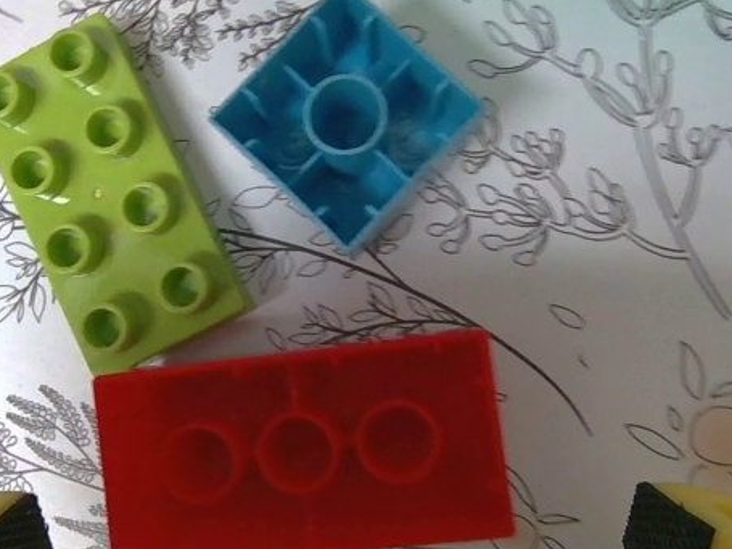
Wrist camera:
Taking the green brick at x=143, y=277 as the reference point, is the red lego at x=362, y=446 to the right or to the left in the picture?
Right
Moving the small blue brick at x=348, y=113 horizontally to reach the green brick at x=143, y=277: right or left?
Left
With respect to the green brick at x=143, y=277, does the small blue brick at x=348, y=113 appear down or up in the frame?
Up
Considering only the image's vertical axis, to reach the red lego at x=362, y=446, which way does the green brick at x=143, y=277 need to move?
Down
